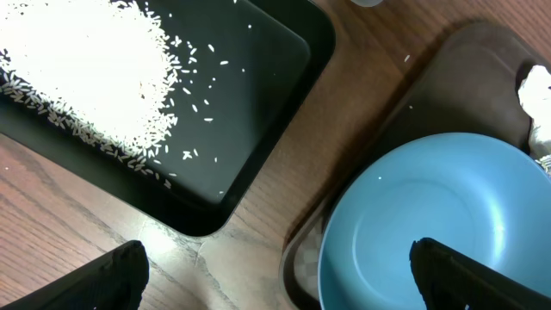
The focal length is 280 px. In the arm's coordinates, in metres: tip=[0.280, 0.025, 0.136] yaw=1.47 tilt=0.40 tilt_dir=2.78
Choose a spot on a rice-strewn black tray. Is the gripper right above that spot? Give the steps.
Rice-strewn black tray: at (281, 47)
Spot straight below the gripper: (257, 183)
Error right in the picture ≈ 0.019 m
Error up in the picture ≈ 0.112 m
Picture right, in the arm's axes = (cos(yaw), sin(yaw)) = (cos(1.47), sin(1.47)) = (0.101, 0.995)
Picture up, in the arm's axes = (-sin(yaw), cos(yaw)) = (-0.995, 0.101)
Move = error right × picture right + error up × picture up = 0.019 × (0.101, 0.995) + 0.112 × (-0.995, 0.101) = (-0.110, 0.030) m
New position = tip + move = (0.280, 0.025) + (-0.110, 0.030) = (0.170, 0.055) m
Distance to move = √((-0.110)² + 0.030²) = 0.114 m
Lined up (within 0.02 m)? 0.114 ≥ 0.02, so no
